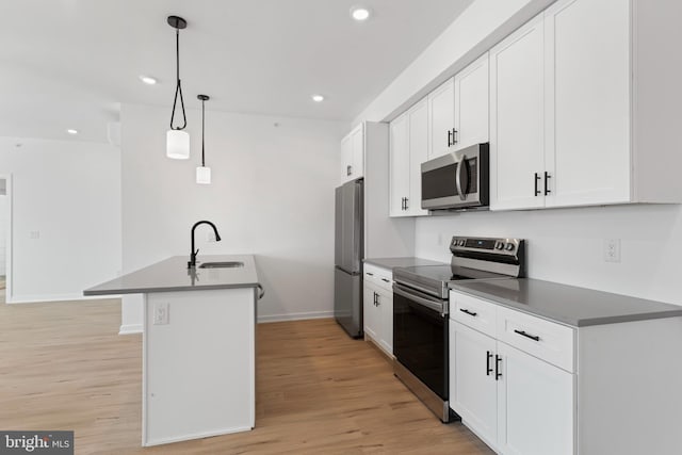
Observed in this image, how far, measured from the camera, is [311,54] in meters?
2.99

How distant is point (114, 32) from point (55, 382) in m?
2.75

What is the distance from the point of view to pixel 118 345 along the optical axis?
12.2ft

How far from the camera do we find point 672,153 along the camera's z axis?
4.98 ft

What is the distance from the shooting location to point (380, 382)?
286 cm

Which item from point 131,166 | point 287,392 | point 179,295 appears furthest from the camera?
point 131,166

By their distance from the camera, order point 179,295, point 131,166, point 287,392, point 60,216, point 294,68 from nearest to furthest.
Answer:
1. point 179,295
2. point 287,392
3. point 294,68
4. point 131,166
5. point 60,216

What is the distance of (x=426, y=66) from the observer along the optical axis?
2.88 m

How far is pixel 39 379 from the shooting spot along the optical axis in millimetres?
2883

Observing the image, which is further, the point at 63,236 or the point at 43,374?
the point at 63,236

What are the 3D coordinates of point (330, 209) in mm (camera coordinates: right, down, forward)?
(-136, -244, 4789)

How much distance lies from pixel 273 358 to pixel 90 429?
1474 millimetres

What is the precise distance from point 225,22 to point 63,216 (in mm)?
5131

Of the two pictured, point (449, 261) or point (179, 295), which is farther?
point (449, 261)

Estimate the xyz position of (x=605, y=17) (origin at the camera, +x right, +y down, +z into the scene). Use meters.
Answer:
(1.15, -0.91, 1.54)

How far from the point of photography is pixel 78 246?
5.88 metres

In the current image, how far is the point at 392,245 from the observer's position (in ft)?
12.6

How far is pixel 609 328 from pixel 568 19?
1.44 meters

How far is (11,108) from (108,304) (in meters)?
2.97

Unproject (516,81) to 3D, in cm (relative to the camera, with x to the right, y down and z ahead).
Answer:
(102, -85, 206)

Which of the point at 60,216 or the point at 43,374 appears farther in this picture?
the point at 60,216

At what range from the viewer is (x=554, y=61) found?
1.80 metres

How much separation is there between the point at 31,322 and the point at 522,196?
19.0 feet
